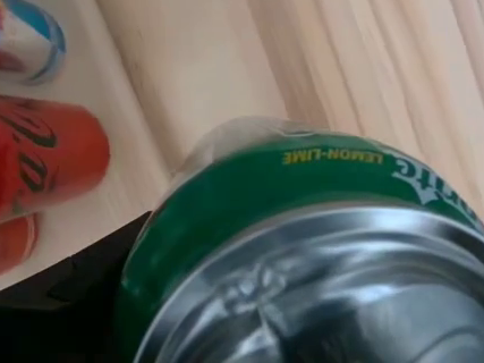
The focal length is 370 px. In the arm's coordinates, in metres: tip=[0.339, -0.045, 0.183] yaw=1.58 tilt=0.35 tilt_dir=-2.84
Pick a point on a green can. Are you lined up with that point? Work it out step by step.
Green can: at (272, 168)
Spot straight below the gripper: (281, 223)
Offset right in the image ≈ -0.002 m
Offset up in the image ≈ 0.018 m
Image right, in the arm's axes = (cos(yaw), sin(yaw)) = (cos(1.58), sin(1.58)) = (-0.009, 1.000)
Image up, in the arm's axes = (-sin(yaw), cos(yaw)) = (-1.000, -0.009)
Move = offset right × image right + offset up × image up = -0.002 × (-0.009, 1.000) + 0.018 × (-1.000, -0.009) = (-0.018, -0.002) m
Target = tip + move = (0.339, -0.045) + (-0.018, -0.002) = (0.321, -0.047) m
Length of the move = √((-0.018)² + (-0.002)²) = 0.018 m
Lined up (within 0.02 m)? 0.018 < 0.02, so yes
